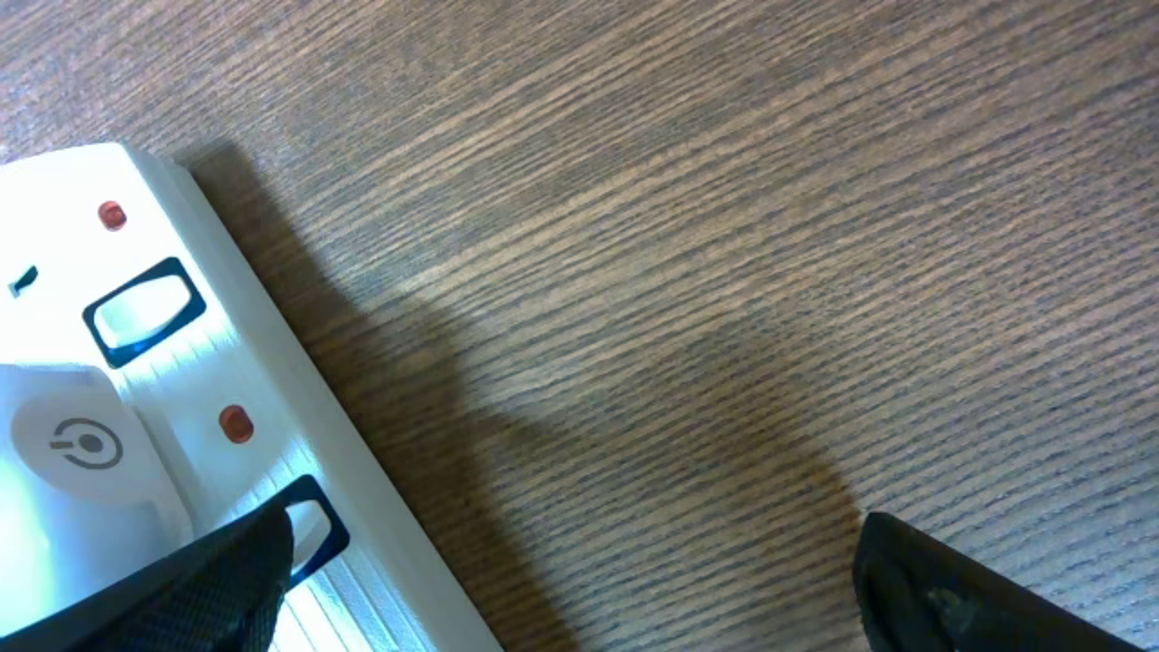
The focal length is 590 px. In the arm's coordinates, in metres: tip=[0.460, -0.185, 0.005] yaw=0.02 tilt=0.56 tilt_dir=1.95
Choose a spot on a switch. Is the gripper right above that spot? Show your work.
Switch: pixel (316, 531)
Going straight down, the gripper lands at: (592, 517)
Error right in the picture ≈ -0.046 m
Error up in the picture ≈ -0.001 m
Picture right, in the arm's axes = (cos(yaw), sin(yaw)) = (cos(0.02), sin(0.02)) = (1.000, 0.020)
Picture up, in the arm's axes = (-sin(yaw), cos(yaw)) = (-0.020, 1.000)
Move = error right · picture right + error up · picture up = -0.046 · (1.000, 0.020) + (-0.001) · (-0.020, 1.000) = (-0.046, -0.002) m
Target = tip + move = (0.460, -0.185) + (-0.046, -0.002) = (0.414, -0.187) m
Length of the move = √((-0.046)² + (-0.002)²) = 0.046 m
Lined up (within 0.02 m)? 0.046 ≥ 0.02, so no
